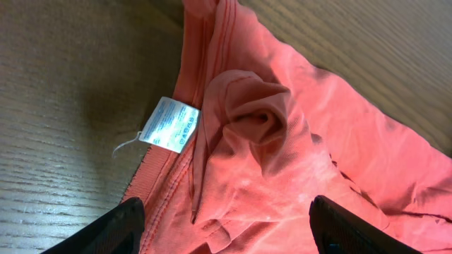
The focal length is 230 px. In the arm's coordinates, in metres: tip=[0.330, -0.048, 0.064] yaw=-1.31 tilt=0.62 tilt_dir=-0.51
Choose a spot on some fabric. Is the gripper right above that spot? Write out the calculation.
Fabric: at (294, 142)
Spot straight below the gripper: (182, 175)
Offset right in the picture ≈ 0.059 m
Offset up in the picture ≈ 0.025 m
Picture right, in the arm's axes = (cos(yaw), sin(yaw)) = (cos(-1.31), sin(-1.31)) = (0.258, -0.966)
Picture up, in the arm's axes = (-sin(yaw), cos(yaw)) = (0.966, 0.258)
Move = offset right × picture right + offset up × picture up = 0.059 × (0.258, -0.966) + 0.025 × (0.966, 0.258) = (0.039, -0.051) m
Goal = tip + move = (0.330, -0.048) + (0.039, -0.051) = (0.369, -0.099) m
Distance to move = √(0.039² + (-0.051)²) = 0.064 m
Lined up (within 0.02 m)? 0.064 ≥ 0.02, so no
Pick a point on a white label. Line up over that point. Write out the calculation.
White label: at (170, 126)
Spot straight below the gripper: (182, 175)
Offset right in the picture ≈ -0.009 m
Offset up in the picture ≈ 0.033 m
Picture right, in the arm's axes = (cos(yaw), sin(yaw)) = (cos(-1.31), sin(-1.31)) = (0.258, -0.966)
Picture up, in the arm's axes = (-sin(yaw), cos(yaw)) = (0.966, 0.258)
Move = offset right × picture right + offset up × picture up = -0.009 × (0.258, -0.966) + 0.033 × (0.966, 0.258) = (0.030, 0.017) m
Goal = tip + move = (0.330, -0.048) + (0.030, 0.017) = (0.360, -0.031) m
Distance to move = √(0.030² + 0.017²) = 0.034 m
Lined up before the move (within 0.02 m)? 0.034 ≥ 0.02, so no
